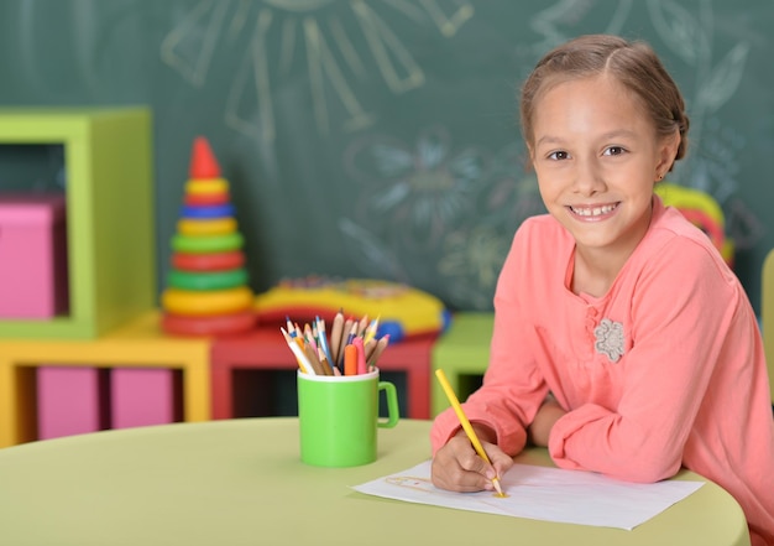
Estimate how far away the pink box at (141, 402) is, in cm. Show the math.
Endpoints: (110, 398), (180, 398)
Physical size ≈ 13.6 cm
Size in pixels = 180 - 110 = 70 px
Focal length ≈ 1320 px
Distance = focal length × physical size / size in pixels = 1320 × 13.6 / 70 = 256.5 cm
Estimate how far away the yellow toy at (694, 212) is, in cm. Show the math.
Endpoints: (657, 186), (733, 259)
Physical size ≈ 20.1 cm
Size in pixels = √((733 - 657)² + (259 - 186)²) = 105 px
Distance = focal length × physical size / size in pixels = 1320 × 20.1 / 105 = 252.7 cm
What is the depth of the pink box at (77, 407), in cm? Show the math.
Endpoints: (72, 366), (72, 435)
Physical size ≈ 13.3 cm
Size in pixels = 435 - 366 = 69 px
Distance = focal length × physical size / size in pixels = 1320 × 13.3 / 69 = 254.4 cm
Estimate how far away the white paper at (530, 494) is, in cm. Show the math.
Endpoints: (355, 489), (704, 483)
Physical size ≈ 33.3 cm
Size in pixels = √((704 - 355)² + (489 - 483)²) = 349 px
Distance = focal length × physical size / size in pixels = 1320 × 33.3 / 349 = 125.9 cm
